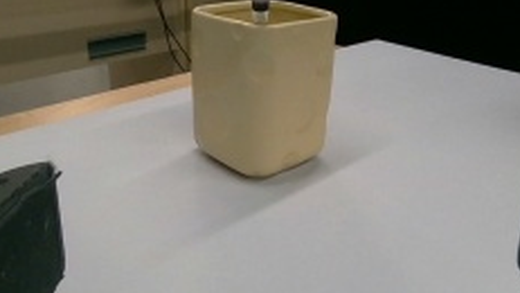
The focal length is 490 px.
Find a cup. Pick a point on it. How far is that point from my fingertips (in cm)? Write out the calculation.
Where the fingertips would meet: pixel (278, 183), depth: about 11.4 cm
Cup: pixel (264, 86), depth: about 30.9 cm
Ahead = object depth - fingertip depth = 30.9 - 11.4 = 19.5 cm
Right of the fingertips: about 0.8 cm
Down from the fingertips: about -4.8 cm
Distance = sqrt(ahead^2 + right^2 + down^2) = sqrt(19.5^2 + 0.8^2 + (-4.8)^2) = 20.1 cm
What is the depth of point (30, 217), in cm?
8.0
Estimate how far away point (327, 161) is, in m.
0.376
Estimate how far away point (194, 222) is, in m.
0.300
